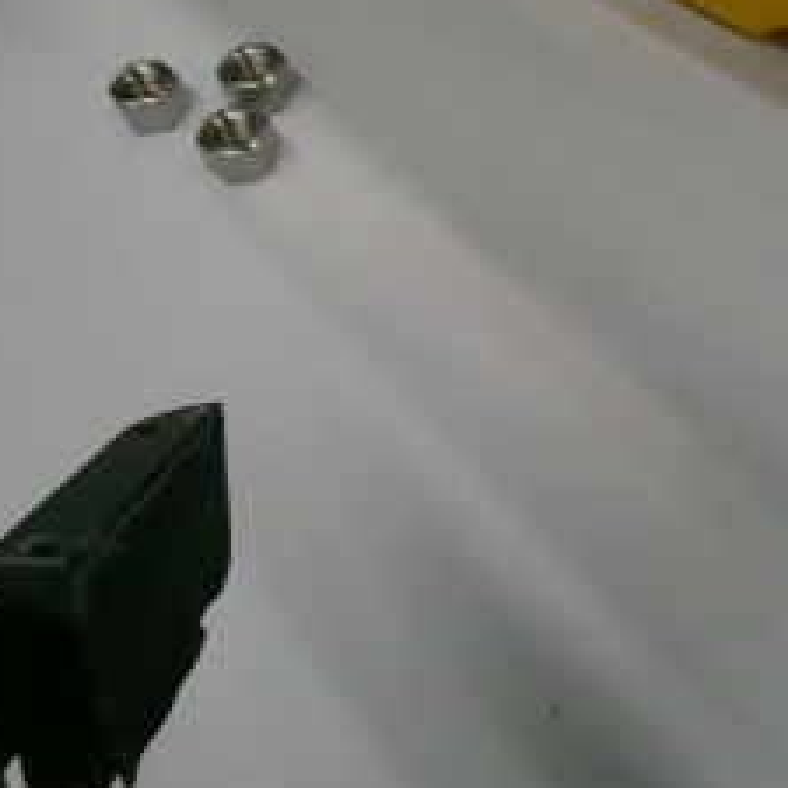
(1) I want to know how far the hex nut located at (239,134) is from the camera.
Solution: roughly 9.5 inches
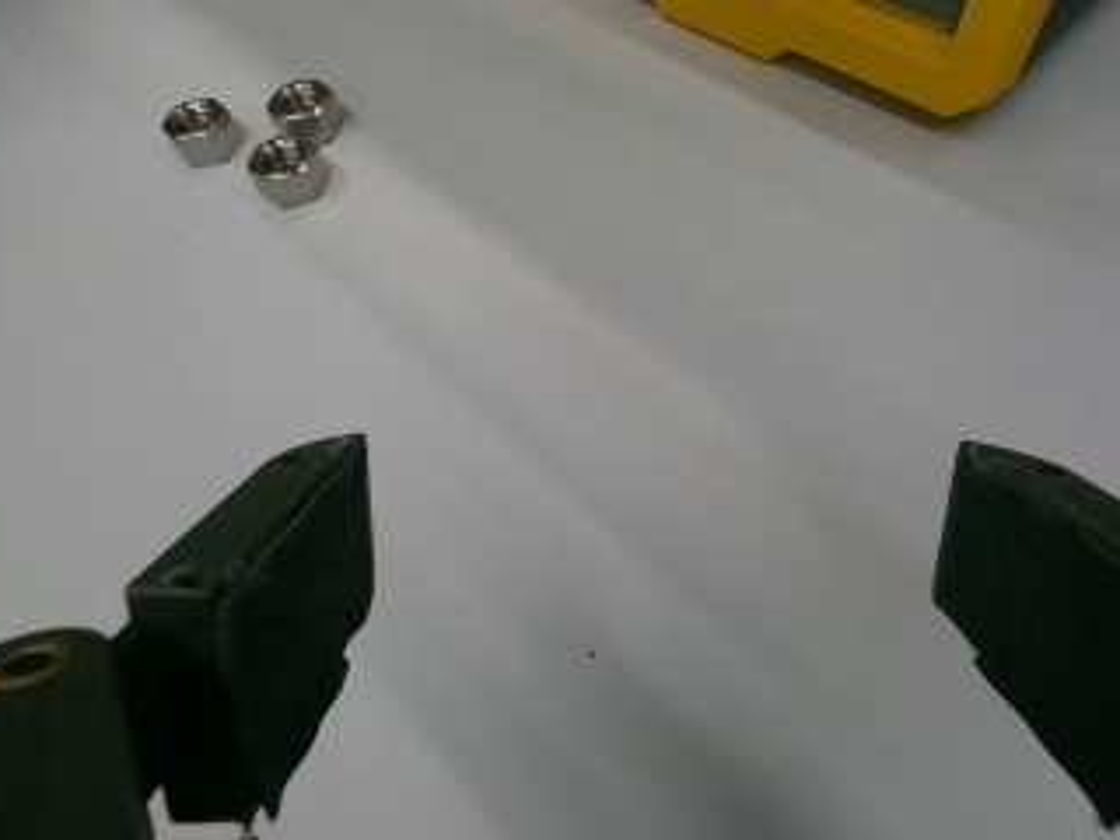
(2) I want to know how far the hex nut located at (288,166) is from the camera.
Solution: roughly 10.0 inches
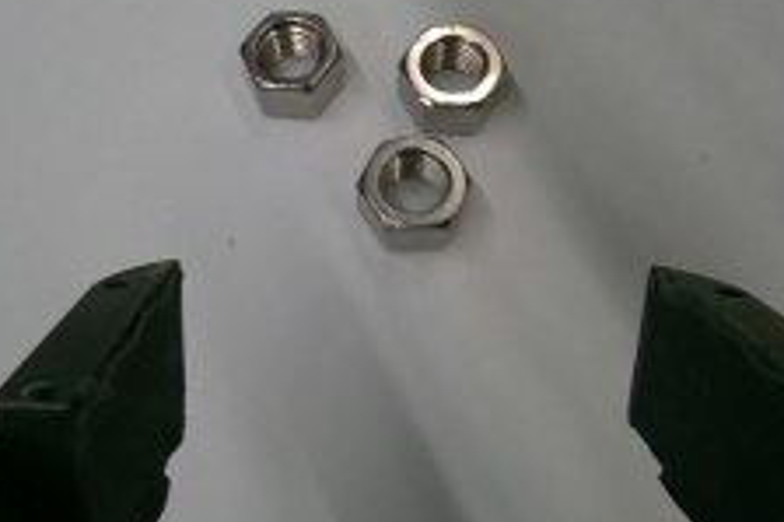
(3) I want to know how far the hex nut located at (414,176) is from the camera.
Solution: roughly 6.7 inches
